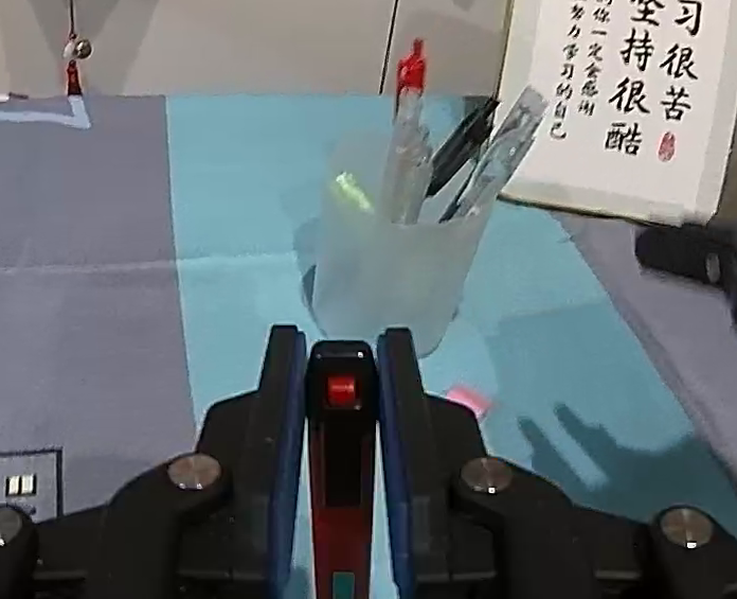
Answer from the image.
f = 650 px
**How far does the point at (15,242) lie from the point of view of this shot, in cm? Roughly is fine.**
~34 cm

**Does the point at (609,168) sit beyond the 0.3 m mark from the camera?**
Yep

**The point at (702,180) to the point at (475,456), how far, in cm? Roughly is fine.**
~43 cm

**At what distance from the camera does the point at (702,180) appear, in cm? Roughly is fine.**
~43 cm

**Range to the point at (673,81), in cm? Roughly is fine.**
~41 cm

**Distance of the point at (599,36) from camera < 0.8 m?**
Yep

